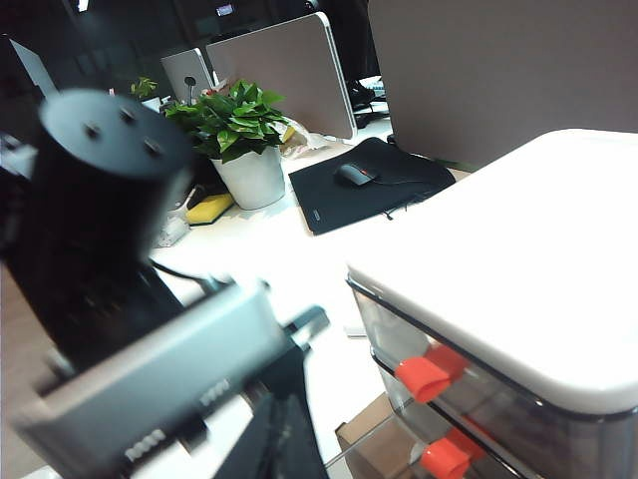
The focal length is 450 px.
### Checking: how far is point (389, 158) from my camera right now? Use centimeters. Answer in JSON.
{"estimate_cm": 99.2}

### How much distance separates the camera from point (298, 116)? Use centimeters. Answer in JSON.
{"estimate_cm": 142.8}

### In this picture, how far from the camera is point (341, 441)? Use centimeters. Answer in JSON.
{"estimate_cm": 31.9}

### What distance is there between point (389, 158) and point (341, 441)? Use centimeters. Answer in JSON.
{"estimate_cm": 75.5}

